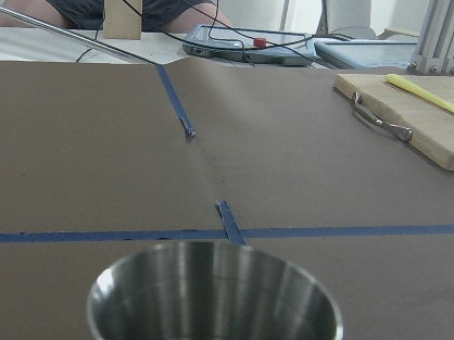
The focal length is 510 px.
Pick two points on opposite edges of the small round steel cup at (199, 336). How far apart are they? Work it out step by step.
Real span ~ 8.2 cm
Edge pixels: (92, 336), (342, 336)
Span in pixels = 342 - 92 = 250 px
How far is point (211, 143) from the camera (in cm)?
46.0
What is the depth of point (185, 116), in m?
0.517
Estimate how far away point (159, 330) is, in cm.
19.7
